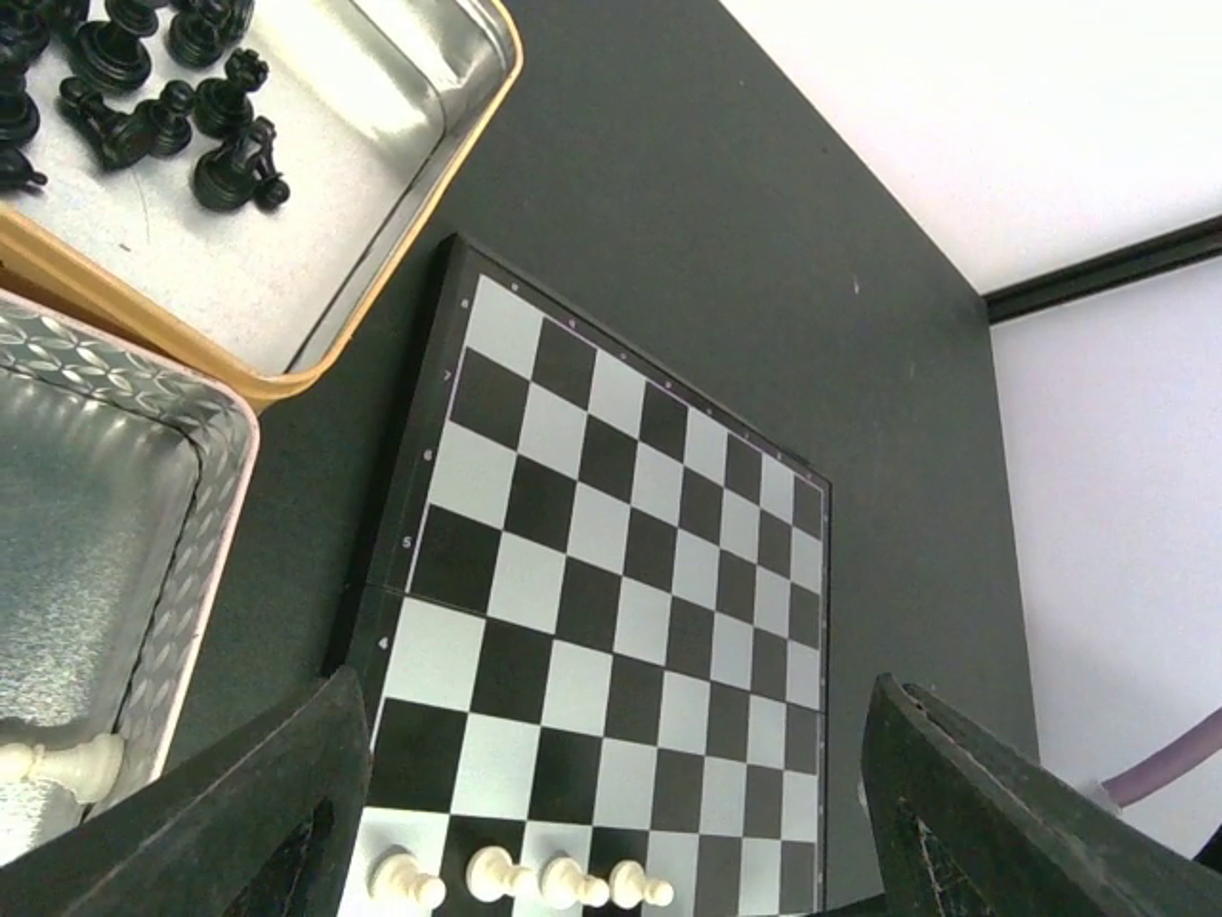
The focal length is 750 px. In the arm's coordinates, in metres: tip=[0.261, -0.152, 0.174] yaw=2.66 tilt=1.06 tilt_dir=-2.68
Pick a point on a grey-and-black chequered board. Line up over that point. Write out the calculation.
Grey-and-black chequered board: at (600, 679)
Where the gripper would land: (189, 716)
Gap right in the picture ≈ 0.141 m
Gap up in the picture ≈ 0.016 m
Picture right, in the arm's axes = (cos(yaw), sin(yaw)) = (cos(2.66), sin(2.66)) = (-0.886, 0.463)
Picture up, in the arm's axes = (-sin(yaw), cos(yaw)) = (-0.463, -0.886)
Move = gap right · picture right + gap up · picture up = 0.141 · (-0.886, 0.463) + 0.016 · (-0.463, -0.886) = (-0.132, 0.051) m
Goal = tip + move = (0.261, -0.152) + (-0.132, 0.051) = (0.129, -0.101) m
Length of the move = √((-0.132)² + 0.051²) = 0.142 m
Already lined up (within 0.02 m)? 0.142 ≥ 0.02, so no
